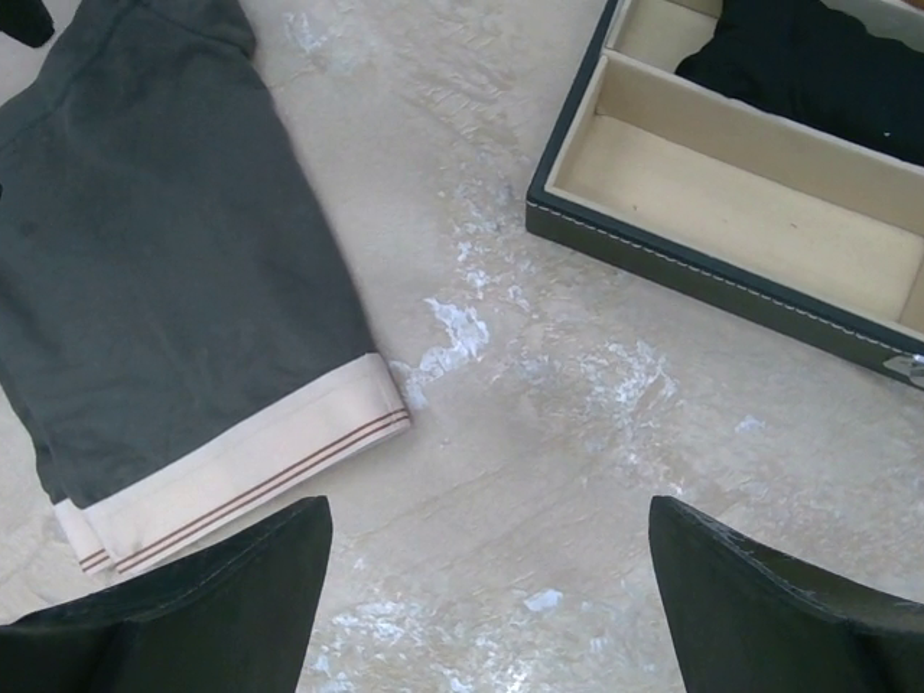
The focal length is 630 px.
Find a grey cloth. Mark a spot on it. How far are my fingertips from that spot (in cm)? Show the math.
Where the fingertips would meet: at (487, 509), depth: about 14.6 cm
Grey cloth: at (147, 285), depth: about 28.9 cm
Ahead = object depth - fingertip depth = 28.9 - 14.6 = 14.3 cm
Right of the fingertips: about -16.0 cm
Down from the fingertips: about -6.8 cm
Distance = sqrt(ahead^2 + right^2 + down^2) = sqrt(14.3^2 + (-16.0)^2 + (-6.8)^2) = 22.5 cm
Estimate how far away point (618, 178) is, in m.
0.28
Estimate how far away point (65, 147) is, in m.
0.29
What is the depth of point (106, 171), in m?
0.29
